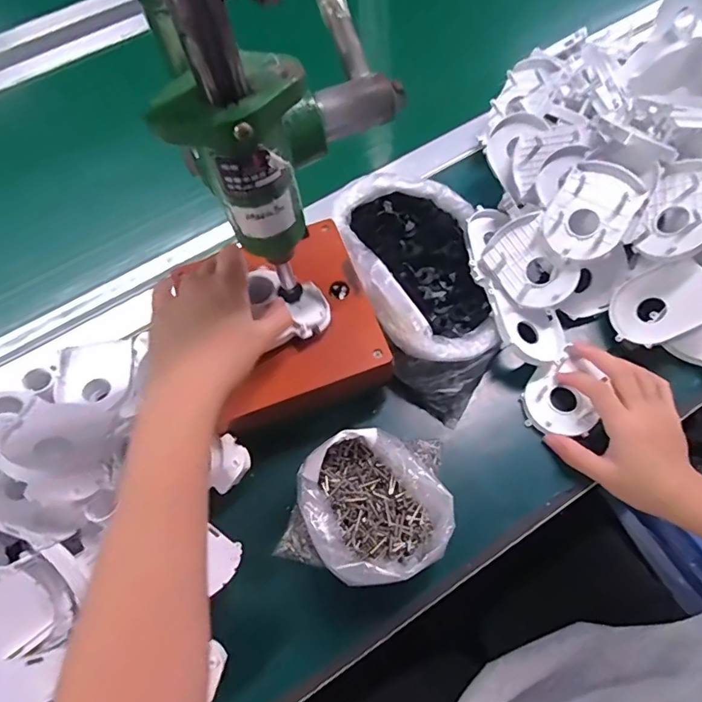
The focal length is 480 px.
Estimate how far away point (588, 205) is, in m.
0.404
